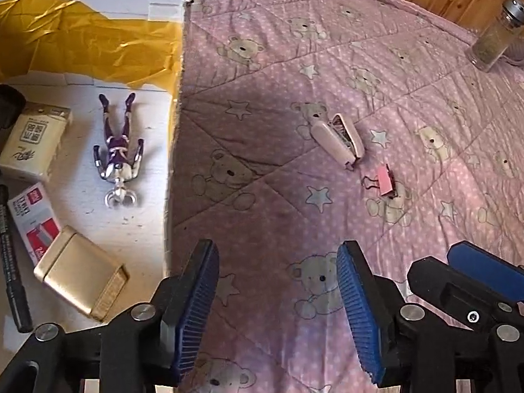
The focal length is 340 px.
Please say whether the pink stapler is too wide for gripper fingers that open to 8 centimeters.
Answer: nope
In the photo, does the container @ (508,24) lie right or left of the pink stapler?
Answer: right
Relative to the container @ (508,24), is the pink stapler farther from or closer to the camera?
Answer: closer
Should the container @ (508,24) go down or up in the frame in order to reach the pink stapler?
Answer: down
